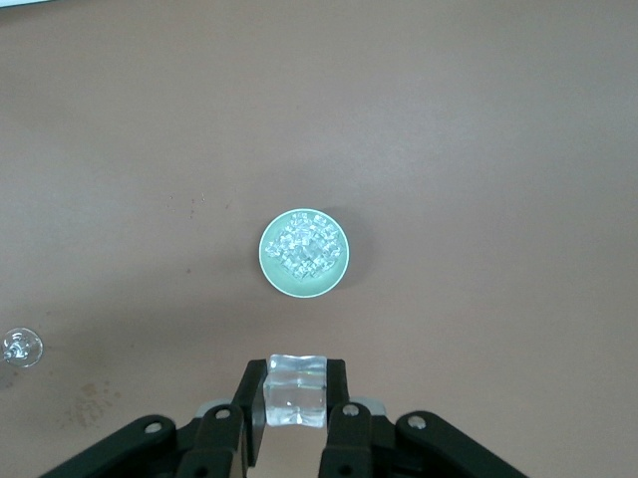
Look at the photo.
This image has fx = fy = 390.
Length of the straight line joining the surface at (143, 125) and the surface at (403, 181)?
A. 73.6 cm B. 42.3 cm

B

Length of the straight line joining the surface at (53, 44) and the surface at (608, 200)?
A. 50.8 cm B. 91.0 cm

B

Length of the straight line joining the surface at (293, 211) and the surface at (543, 339)?
A. 46.3 cm B. 29.4 cm C. 72.9 cm D. 18.7 cm

A

